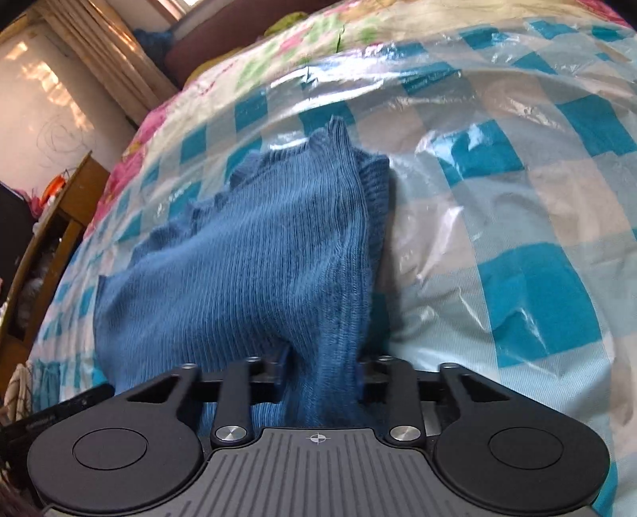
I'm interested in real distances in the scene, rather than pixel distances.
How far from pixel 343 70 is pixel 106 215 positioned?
616 millimetres

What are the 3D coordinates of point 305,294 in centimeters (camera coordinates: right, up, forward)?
(-0.6, -0.8, 12.9)

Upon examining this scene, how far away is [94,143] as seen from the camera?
1505 mm

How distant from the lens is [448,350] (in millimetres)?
125

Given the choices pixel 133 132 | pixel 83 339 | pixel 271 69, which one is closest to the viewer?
pixel 83 339

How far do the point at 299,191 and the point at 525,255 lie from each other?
5.26 inches

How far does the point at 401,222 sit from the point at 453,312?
0.215 feet

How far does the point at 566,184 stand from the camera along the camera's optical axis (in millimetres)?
125

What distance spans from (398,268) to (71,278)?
753 mm

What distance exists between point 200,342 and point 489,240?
6.58 inches

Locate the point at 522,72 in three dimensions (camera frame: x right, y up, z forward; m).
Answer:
(0.163, 0.165, 0.155)

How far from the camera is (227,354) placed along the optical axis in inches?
5.90

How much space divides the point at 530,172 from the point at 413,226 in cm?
8.6

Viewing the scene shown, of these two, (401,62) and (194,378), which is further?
(401,62)

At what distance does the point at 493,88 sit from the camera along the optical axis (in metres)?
0.168

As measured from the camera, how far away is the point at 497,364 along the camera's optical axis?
4.30 inches

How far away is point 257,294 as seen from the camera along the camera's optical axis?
159 mm

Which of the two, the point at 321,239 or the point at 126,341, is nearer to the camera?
the point at 321,239

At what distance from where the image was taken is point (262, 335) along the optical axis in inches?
5.61

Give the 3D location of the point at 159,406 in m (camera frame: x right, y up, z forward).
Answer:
(-0.040, -0.032, 0.061)

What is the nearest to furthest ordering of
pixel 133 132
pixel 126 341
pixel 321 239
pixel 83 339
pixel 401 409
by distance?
pixel 401 409 < pixel 321 239 < pixel 126 341 < pixel 83 339 < pixel 133 132

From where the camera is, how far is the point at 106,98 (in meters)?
1.542

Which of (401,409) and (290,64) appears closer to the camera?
(401,409)
